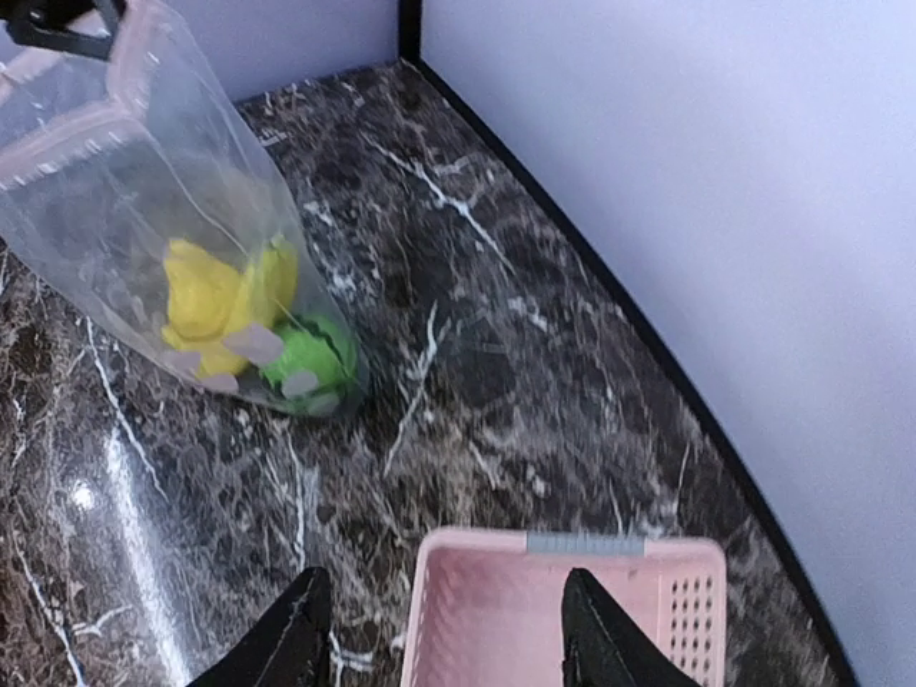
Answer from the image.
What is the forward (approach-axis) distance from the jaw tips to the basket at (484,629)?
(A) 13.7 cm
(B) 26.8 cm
(A) 13.7 cm
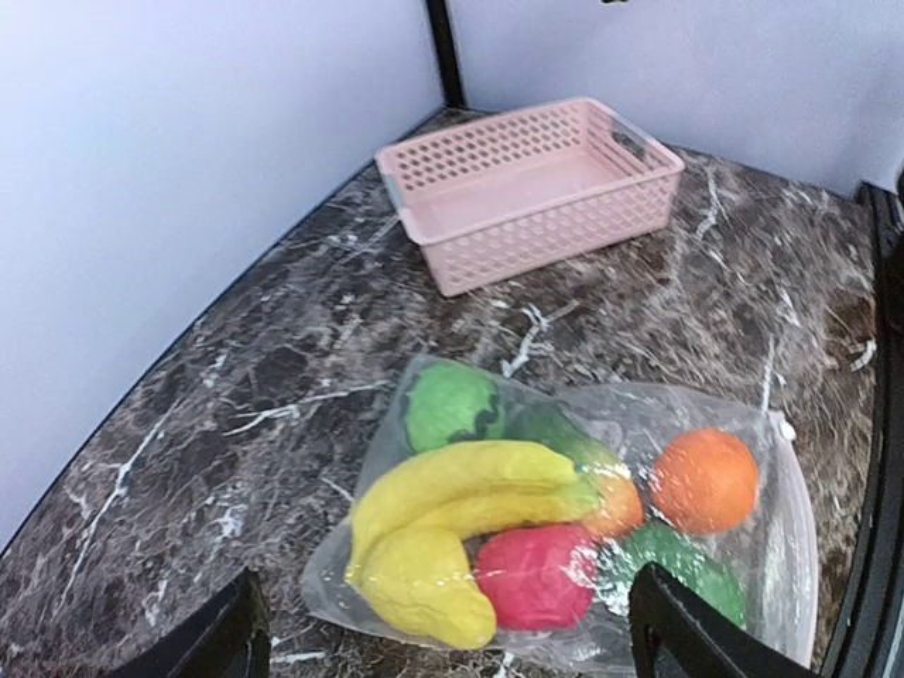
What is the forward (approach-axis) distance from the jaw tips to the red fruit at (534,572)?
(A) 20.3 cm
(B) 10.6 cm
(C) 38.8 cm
(B) 10.6 cm
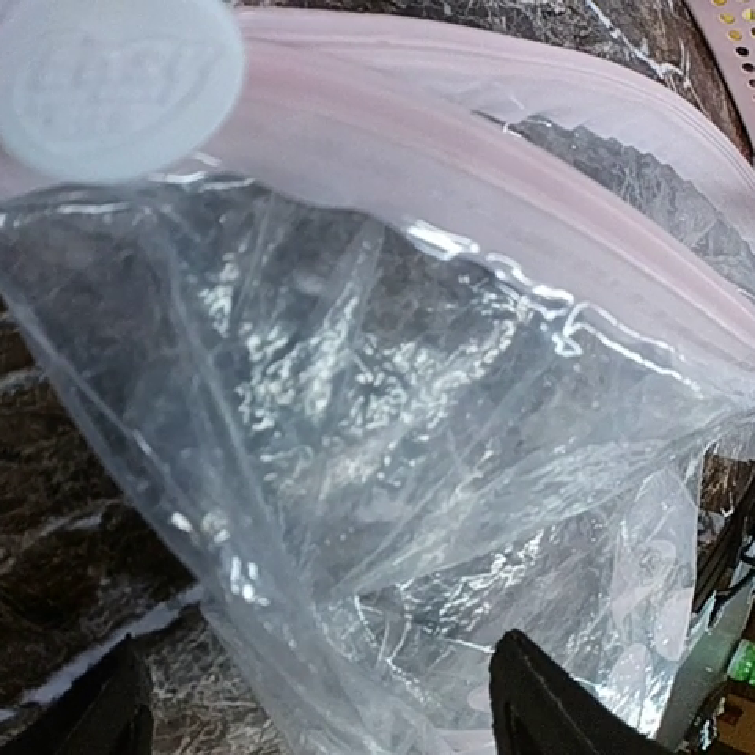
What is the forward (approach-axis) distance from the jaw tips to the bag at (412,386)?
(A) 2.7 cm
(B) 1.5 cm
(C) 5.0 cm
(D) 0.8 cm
(C) 5.0 cm
